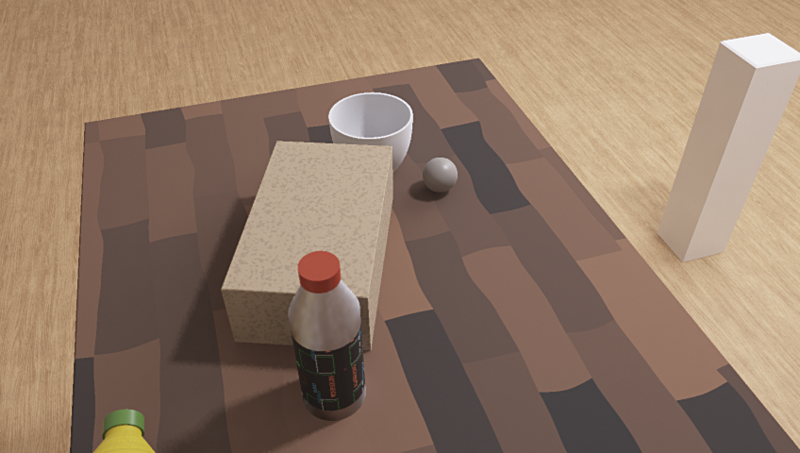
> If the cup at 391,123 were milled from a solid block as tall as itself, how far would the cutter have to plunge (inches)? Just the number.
2.4
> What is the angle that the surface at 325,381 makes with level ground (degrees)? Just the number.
90
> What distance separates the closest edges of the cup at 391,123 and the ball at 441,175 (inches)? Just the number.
1.2
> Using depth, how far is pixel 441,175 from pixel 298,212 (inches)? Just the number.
7.2
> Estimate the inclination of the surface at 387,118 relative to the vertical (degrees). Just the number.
10
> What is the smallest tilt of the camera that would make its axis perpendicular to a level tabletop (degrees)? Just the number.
48
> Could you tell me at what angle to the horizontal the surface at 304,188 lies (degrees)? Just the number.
0
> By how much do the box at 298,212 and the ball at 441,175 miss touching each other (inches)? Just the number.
1.4
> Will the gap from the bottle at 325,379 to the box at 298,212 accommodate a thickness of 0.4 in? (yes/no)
Yes.
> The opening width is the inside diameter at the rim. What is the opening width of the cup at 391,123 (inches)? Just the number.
3.6
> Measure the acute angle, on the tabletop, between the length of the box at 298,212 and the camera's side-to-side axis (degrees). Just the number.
85
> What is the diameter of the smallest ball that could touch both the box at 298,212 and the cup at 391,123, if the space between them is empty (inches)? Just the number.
0.6
